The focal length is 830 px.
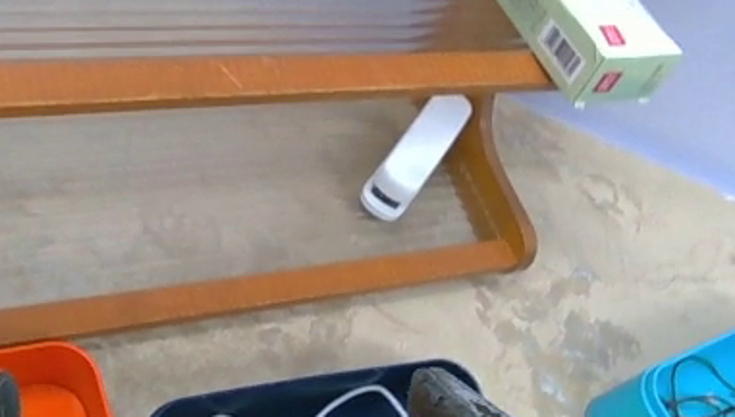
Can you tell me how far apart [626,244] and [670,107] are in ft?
0.390

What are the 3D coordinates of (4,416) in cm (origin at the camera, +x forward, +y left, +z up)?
(12.9, 6.0, -3.4)

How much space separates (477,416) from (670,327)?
1.774 ft

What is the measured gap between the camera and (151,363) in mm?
436

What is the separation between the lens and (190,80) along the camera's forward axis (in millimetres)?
346

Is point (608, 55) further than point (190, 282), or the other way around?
point (190, 282)

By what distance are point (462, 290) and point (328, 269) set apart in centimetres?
10.8

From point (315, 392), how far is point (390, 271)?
10.0 cm

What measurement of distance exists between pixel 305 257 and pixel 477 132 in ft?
0.497

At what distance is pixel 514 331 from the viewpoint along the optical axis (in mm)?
556

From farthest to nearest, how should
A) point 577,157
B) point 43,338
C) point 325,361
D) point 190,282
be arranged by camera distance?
point 577,157, point 325,361, point 190,282, point 43,338

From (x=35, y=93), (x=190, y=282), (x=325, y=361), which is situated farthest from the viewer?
(x=325, y=361)

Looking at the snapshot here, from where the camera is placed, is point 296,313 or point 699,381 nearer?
point 296,313

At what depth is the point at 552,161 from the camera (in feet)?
2.180

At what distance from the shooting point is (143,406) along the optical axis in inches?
16.60

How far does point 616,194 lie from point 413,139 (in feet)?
0.717

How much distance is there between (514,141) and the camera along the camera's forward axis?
65.8 centimetres

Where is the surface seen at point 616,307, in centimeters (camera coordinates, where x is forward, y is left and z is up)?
(60.6, -17.2, -7.1)

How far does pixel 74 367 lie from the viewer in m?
0.379

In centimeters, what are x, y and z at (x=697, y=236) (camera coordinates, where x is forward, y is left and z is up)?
(68.6, -25.4, -2.3)

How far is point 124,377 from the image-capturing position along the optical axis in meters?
0.425

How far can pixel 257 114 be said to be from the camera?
0.563 m
